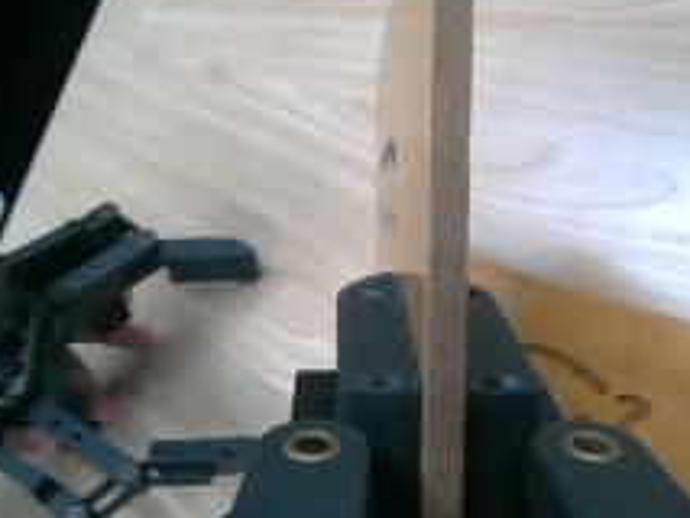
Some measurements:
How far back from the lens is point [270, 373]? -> 29.1 cm
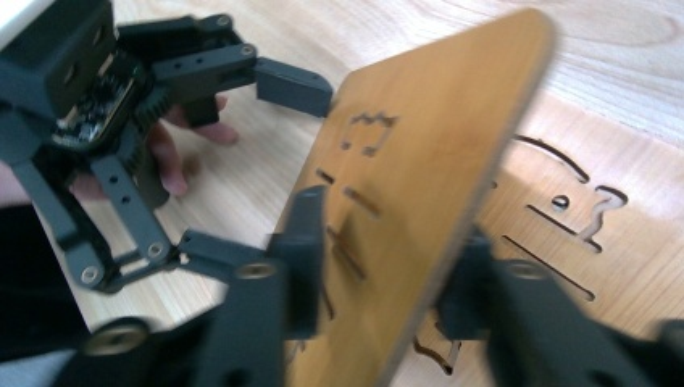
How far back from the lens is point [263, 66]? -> 17.4 cm
